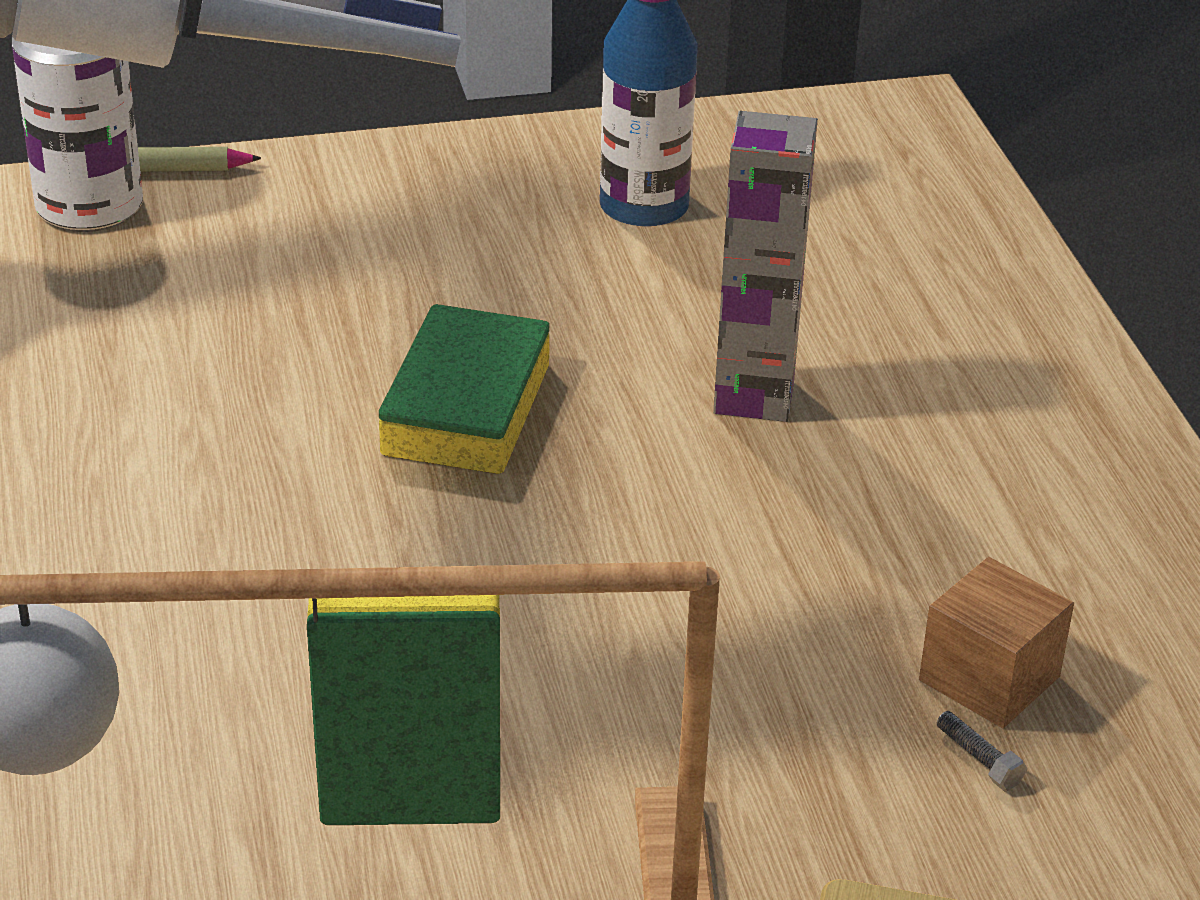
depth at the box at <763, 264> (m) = 1.3
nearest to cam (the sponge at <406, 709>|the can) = sponge
